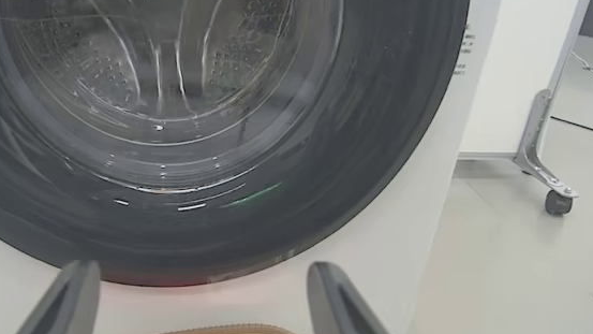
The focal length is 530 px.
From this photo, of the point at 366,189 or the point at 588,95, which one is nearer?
the point at 366,189

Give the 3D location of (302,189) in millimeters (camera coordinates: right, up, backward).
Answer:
(6, -22, -473)

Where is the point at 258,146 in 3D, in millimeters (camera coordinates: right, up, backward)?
(-35, 17, -501)

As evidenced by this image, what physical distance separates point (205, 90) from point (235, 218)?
120 mm

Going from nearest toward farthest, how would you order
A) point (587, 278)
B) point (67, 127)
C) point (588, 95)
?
1. point (67, 127)
2. point (587, 278)
3. point (588, 95)

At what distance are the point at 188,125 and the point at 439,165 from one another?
24.9cm

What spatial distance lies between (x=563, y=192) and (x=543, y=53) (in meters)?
0.297

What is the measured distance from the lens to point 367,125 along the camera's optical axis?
461 millimetres

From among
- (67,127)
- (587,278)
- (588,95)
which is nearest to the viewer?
(67,127)

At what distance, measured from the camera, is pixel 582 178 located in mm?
1435

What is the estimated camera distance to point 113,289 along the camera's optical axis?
0.509 meters

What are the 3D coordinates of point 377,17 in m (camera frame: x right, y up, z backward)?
(0.062, 0.113, -0.434)

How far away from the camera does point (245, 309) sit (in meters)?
0.565

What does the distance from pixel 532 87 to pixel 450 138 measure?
812 mm

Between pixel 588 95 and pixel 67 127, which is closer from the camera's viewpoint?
pixel 67 127

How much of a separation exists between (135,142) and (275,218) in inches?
5.90

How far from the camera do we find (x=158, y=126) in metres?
0.486

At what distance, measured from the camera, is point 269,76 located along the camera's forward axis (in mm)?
485

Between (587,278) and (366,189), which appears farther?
(587,278)

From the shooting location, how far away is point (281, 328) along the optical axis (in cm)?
55.4

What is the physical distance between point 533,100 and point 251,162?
96.2 cm

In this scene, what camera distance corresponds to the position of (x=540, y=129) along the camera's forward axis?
1.307 meters

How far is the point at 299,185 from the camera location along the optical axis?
0.473 metres
